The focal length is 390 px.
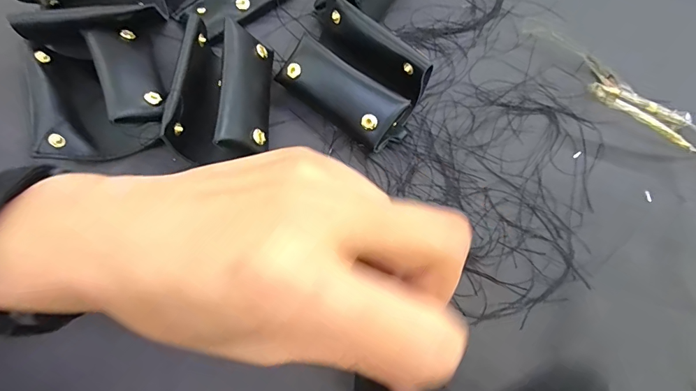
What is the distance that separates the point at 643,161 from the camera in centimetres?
26.2

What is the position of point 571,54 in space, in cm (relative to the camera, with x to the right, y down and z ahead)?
(16.9, -10.6, 29.5)

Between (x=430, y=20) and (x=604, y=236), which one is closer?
(x=604, y=236)

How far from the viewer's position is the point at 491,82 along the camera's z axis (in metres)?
0.285

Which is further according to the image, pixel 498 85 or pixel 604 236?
pixel 498 85

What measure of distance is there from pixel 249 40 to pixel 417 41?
0.125 m

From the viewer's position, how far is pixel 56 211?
0.407ft

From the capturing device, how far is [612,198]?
253 mm

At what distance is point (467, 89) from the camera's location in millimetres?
284

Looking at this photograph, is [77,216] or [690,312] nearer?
[77,216]

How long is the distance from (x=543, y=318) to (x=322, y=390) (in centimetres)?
13.2

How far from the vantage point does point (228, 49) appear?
243mm

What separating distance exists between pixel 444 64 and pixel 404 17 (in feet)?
0.179

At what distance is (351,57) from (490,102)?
10.4 centimetres

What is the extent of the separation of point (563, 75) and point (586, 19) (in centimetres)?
6.2

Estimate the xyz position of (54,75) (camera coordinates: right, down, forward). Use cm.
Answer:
(-19.4, -7.9, 25.9)

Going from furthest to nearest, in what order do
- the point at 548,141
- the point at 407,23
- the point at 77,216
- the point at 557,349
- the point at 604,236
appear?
the point at 407,23 > the point at 548,141 > the point at 604,236 > the point at 557,349 > the point at 77,216

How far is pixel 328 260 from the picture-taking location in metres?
0.094

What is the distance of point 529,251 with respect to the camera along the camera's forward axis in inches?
9.42

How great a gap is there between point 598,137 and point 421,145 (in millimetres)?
123

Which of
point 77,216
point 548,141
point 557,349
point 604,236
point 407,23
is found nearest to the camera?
point 77,216

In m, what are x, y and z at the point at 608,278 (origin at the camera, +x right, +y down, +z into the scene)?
(0.154, 0.049, 0.231)

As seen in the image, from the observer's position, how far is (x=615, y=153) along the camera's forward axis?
26.4 centimetres
